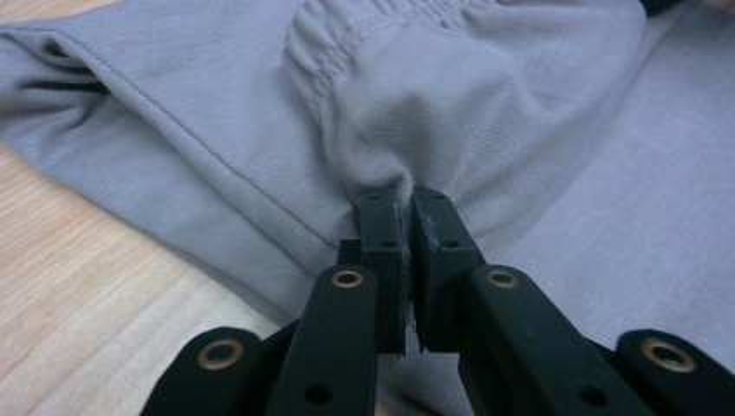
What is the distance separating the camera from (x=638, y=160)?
4.77 inches

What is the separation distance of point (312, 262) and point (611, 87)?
0.114m

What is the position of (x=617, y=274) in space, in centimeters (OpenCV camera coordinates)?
(6.5, 1.7, 9.7)

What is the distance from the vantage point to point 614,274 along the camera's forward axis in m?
0.097

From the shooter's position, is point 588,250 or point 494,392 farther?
point 588,250

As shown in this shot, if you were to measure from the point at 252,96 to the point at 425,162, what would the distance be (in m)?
0.065

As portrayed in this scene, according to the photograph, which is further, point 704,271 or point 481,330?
point 704,271

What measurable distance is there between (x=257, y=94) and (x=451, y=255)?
0.297ft

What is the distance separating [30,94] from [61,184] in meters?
0.029

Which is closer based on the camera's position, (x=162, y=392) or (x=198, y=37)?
(x=162, y=392)

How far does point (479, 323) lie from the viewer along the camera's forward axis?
6.5 cm

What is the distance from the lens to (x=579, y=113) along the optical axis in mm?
117

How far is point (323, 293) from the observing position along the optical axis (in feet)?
0.221

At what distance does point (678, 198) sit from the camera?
0.364ft

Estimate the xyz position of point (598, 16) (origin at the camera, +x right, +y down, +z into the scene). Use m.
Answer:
(0.084, -0.070, 0.135)

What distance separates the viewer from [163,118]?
10.9 cm

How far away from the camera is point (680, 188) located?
4.47 inches
